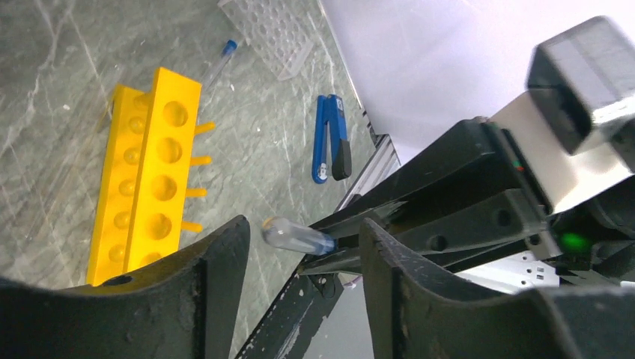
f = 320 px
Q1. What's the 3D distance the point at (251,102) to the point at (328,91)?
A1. 18.4 centimetres

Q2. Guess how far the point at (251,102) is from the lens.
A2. 45.1 centimetres

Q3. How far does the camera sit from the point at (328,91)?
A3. 58.7 centimetres

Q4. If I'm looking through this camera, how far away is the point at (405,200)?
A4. 18.1 centimetres

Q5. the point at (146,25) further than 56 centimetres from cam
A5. Nope

